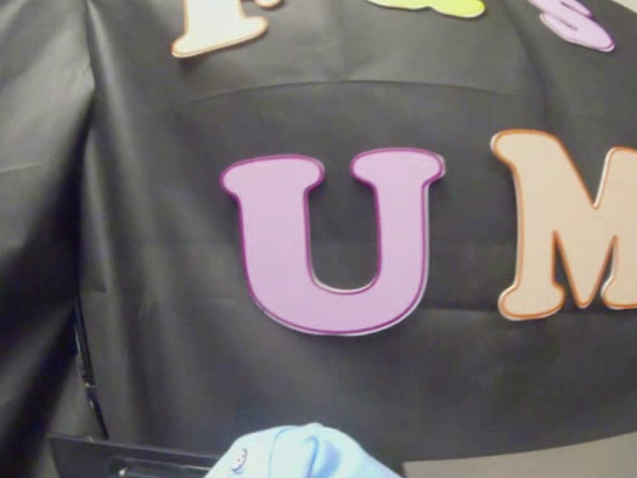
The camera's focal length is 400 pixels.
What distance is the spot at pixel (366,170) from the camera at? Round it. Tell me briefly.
55 centimetres from the camera.

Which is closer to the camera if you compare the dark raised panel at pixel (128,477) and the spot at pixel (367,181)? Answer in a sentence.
The dark raised panel at pixel (128,477) is closer.

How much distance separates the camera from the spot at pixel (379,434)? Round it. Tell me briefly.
Estimated at 54 centimetres.

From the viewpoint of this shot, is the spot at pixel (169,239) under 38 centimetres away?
No.

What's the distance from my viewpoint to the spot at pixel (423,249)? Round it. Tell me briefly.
Somewhere near 53 centimetres.

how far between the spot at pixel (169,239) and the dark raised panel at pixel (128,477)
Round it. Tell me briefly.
41 centimetres

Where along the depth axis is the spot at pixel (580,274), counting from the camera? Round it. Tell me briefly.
Estimated at 50 centimetres.

